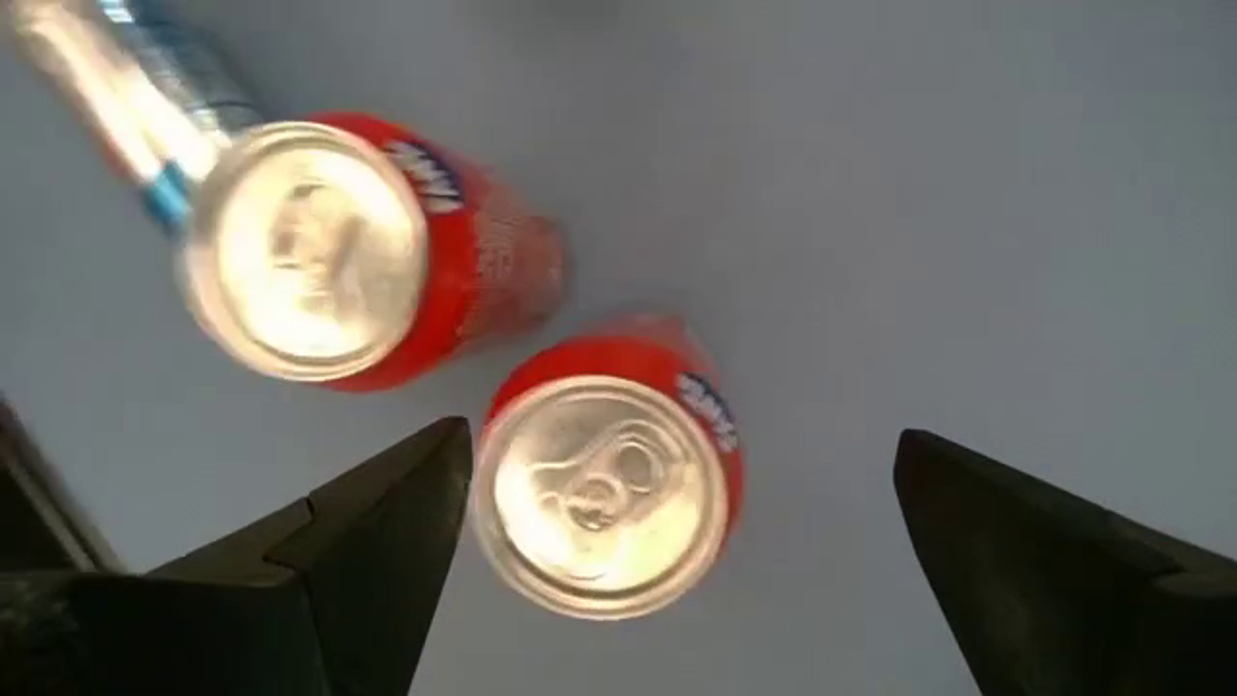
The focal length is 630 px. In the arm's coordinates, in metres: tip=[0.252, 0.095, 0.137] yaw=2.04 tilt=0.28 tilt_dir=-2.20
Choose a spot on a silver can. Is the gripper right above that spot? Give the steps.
Silver can: at (306, 244)
Spot straight below the gripper: (688, 449)
Gap right in the picture ≈ -0.070 m
Gap up in the picture ≈ 0.037 m
Picture right, in the arm's axes = (cos(yaw), sin(yaw)) = (cos(2.04), sin(2.04)) = (-0.452, 0.892)
Picture up, in the arm's axes = (-sin(yaw), cos(yaw)) = (-0.892, -0.452)
Move = gap right · picture right + gap up · picture up = -0.070 · (-0.452, 0.892) + 0.037 · (-0.892, -0.452) = (-0.001, -0.079) m
Goal = tip + move = (0.252, 0.095) + (-0.001, -0.079) = (0.251, 0.016) m
Distance to move = √((-0.001)² + (-0.079)²) = 0.079 m
Lined up (within 0.02 m)? 0.079 ≥ 0.02, so no
